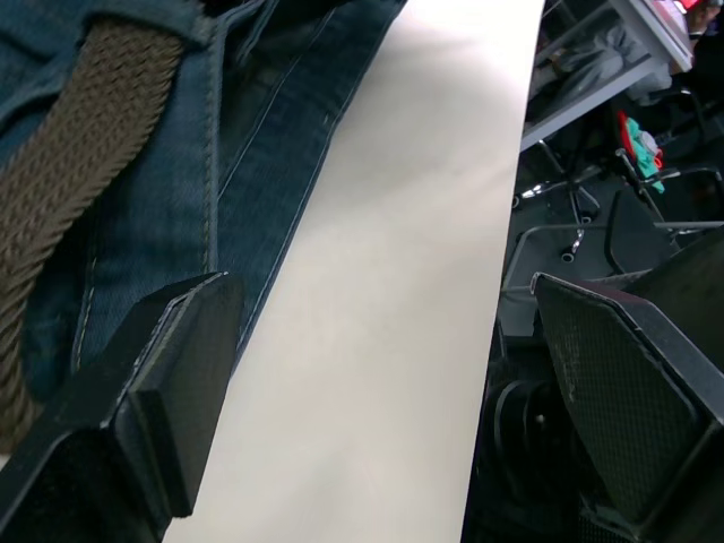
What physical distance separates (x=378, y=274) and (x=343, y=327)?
0.129ft

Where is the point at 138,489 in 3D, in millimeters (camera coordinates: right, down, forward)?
(-30, 29, 58)

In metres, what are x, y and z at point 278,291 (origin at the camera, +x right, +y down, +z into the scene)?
(-0.039, 0.010, 0.208)

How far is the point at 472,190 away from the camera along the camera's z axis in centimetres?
31.3

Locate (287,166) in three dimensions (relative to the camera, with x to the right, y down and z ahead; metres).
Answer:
(-0.037, -0.051, 0.221)

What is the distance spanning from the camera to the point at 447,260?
275mm

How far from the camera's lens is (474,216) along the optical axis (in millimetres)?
305

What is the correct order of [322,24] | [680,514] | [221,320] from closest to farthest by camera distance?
[680,514]
[221,320]
[322,24]

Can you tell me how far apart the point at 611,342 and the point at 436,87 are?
298 mm

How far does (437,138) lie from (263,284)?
7.10 inches

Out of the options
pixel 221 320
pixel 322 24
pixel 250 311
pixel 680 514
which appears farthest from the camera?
pixel 322 24

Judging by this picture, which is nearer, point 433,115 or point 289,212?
point 289,212

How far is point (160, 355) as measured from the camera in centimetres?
6.2

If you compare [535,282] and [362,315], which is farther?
[362,315]

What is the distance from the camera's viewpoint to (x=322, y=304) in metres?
0.217

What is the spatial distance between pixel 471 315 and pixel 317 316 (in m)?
0.103

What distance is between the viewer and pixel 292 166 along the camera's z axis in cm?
22.3

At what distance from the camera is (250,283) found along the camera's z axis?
0.623ft

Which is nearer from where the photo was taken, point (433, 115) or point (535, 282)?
point (535, 282)

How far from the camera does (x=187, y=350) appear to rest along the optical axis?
0.221ft

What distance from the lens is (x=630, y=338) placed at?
69 millimetres

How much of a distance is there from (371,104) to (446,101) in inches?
2.95
